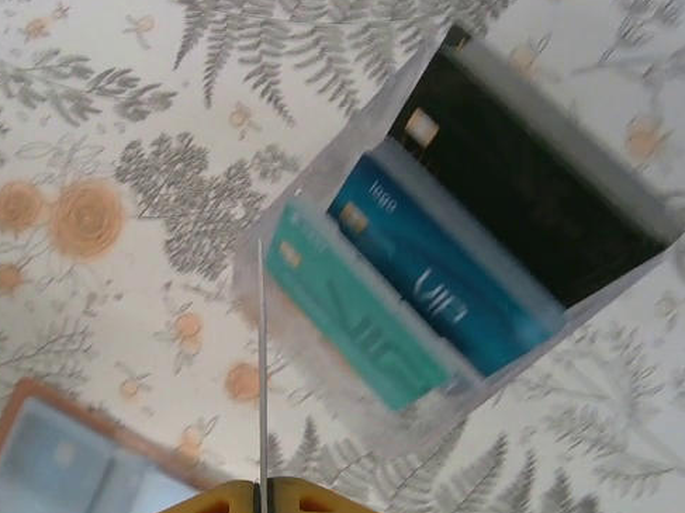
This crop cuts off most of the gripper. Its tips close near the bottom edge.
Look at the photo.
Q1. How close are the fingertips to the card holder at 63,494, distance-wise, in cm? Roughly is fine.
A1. About 20 cm

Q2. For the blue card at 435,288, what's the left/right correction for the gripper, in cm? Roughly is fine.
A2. Right: 6 cm

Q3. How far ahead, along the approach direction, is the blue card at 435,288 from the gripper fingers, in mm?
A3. About 111 mm

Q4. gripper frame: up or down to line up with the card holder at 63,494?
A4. Down

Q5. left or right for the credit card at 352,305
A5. Right

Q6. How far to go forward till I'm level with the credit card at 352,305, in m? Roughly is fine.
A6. About 0.12 m

